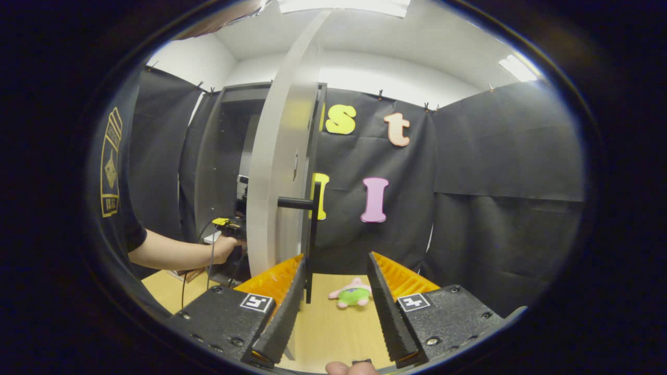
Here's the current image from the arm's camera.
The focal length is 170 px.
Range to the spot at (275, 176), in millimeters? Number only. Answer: 107
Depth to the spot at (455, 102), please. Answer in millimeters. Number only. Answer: 729
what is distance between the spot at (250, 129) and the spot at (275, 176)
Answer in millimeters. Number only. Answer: 720
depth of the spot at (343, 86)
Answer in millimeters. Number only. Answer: 930
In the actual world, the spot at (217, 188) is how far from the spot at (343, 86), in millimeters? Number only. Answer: 1020
